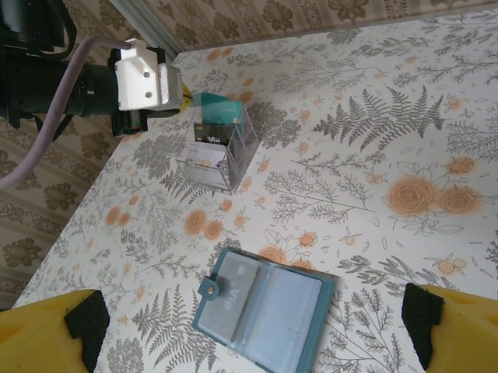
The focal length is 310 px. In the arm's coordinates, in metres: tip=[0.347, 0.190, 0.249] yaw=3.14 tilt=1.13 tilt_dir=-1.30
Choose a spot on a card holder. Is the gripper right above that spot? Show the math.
Card holder: at (264, 307)
Spot straight below the gripper: (386, 361)
Error right in the picture ≈ -0.110 m
Error up in the picture ≈ 0.059 m
Picture right, in the arm's axes = (cos(yaw), sin(yaw)) = (cos(3.14), sin(3.14)) = (-1.000, 0.002)
Picture up, in the arm's axes = (-sin(yaw), cos(yaw)) = (-0.002, -1.000)
Move = error right · picture right + error up · picture up = -0.110 · (-1.000, 0.002) + 0.059 · (-0.002, -1.000) = (0.110, -0.059) m
Target = tip + move = (0.347, 0.190) + (0.110, -0.059) = (0.457, 0.131) m
Length of the move = √(0.110² + (-0.059)²) = 0.125 m
Lined up (within 0.02 m)? 0.125 ≥ 0.02, so no
